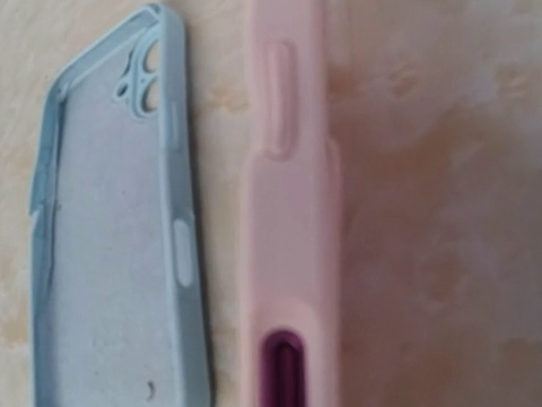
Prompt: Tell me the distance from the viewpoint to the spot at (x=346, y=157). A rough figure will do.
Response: Maybe 0.15 meters.

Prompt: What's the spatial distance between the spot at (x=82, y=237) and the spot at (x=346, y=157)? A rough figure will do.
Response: Estimated: 0.11 meters.

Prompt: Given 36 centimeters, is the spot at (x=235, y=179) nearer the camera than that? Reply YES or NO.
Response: YES

